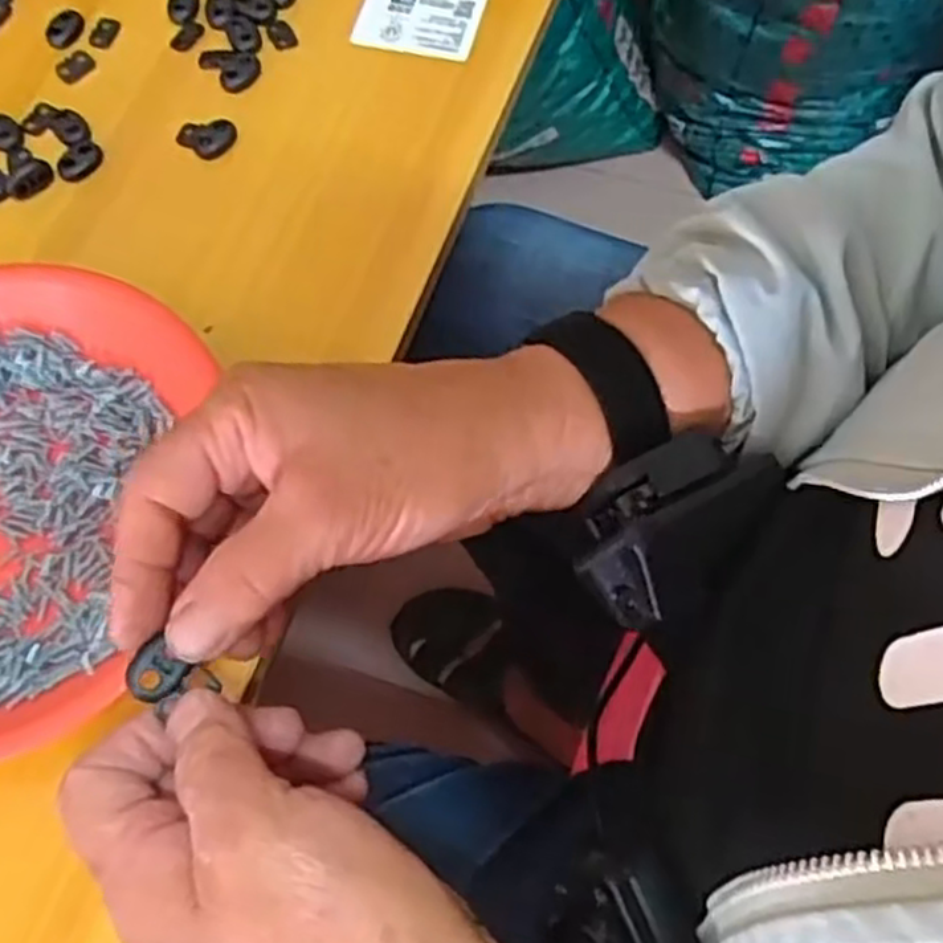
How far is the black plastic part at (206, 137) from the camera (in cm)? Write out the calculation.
Edge pixels: (176, 141), (237, 134)
Actual span ≈ 2.9 cm
Span in pixels = sqrt((237 - 176)^2 + (141 - 134)^2) = 61 px
Focal length ≈ 940 px
Distance from the camera = focal length * actual span / span in pixels = 940 * 2.9 / 61 = 44.7 cm
